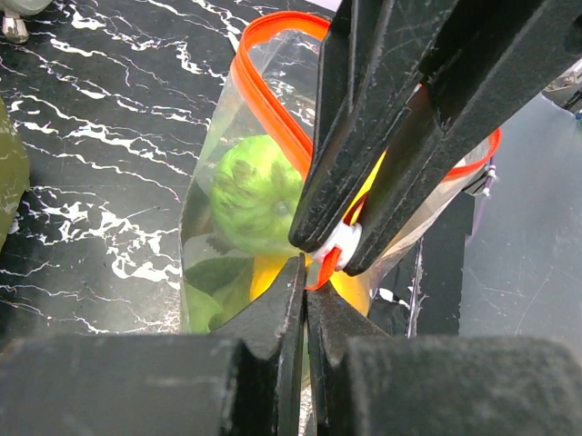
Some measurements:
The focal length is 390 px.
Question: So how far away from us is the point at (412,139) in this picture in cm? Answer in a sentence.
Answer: The distance between the lens and the point at (412,139) is 10.5 cm.

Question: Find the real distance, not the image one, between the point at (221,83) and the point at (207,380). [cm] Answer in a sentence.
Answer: The point at (221,83) and the point at (207,380) sit about 52.7 cm from each other.

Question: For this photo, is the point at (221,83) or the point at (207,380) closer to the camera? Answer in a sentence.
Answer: When the point at (221,83) and the point at (207,380) are compared by distance to the camera, the closer is the point at (207,380).

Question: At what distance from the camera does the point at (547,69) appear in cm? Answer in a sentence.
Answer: The camera is separated from the point at (547,69) by 8.4 cm.

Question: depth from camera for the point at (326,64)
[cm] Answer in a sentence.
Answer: The point at (326,64) has a depth from the camera of 13.1 cm.

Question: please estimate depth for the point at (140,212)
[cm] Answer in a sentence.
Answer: Relative to the camera, the point at (140,212) sits at a depth of 40.4 cm.

